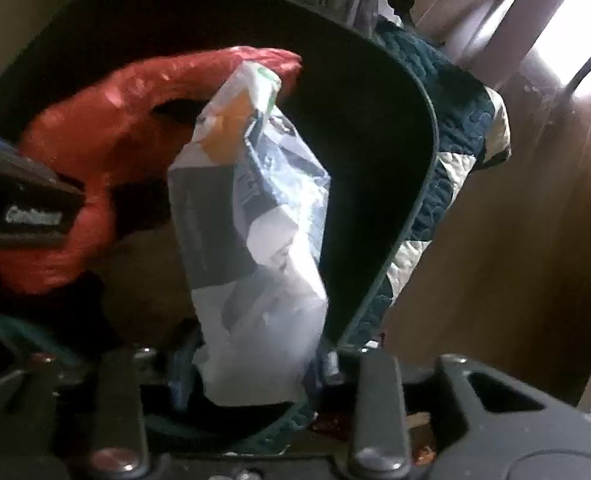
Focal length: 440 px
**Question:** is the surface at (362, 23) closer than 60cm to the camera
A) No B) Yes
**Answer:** B) Yes

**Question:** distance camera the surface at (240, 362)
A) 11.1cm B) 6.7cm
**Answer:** A) 11.1cm

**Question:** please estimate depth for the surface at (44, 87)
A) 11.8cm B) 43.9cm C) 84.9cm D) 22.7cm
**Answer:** D) 22.7cm

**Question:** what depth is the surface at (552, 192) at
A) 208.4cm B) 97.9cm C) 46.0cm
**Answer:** B) 97.9cm

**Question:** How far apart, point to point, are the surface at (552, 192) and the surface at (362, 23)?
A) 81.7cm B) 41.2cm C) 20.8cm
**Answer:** A) 81.7cm

